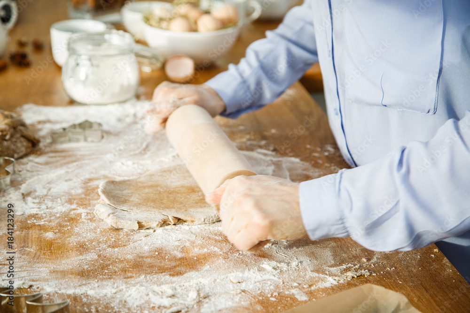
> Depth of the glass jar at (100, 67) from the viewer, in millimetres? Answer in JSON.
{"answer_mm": 1061}
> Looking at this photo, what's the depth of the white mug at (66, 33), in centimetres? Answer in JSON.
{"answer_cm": 116.9}
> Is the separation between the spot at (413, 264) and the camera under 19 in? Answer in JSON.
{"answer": false}
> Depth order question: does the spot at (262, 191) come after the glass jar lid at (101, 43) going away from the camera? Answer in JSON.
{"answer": false}
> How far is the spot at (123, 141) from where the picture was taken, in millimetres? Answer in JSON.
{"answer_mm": 983}
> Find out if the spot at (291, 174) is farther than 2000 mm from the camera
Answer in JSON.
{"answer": false}
